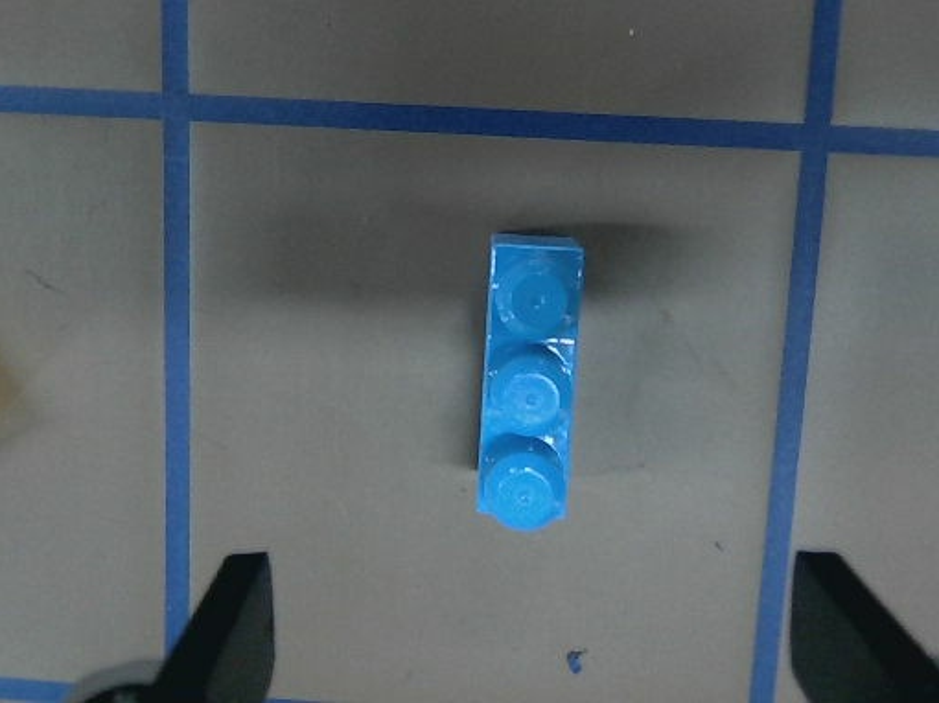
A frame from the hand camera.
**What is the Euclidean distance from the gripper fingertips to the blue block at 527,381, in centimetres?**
I estimate 11 cm.

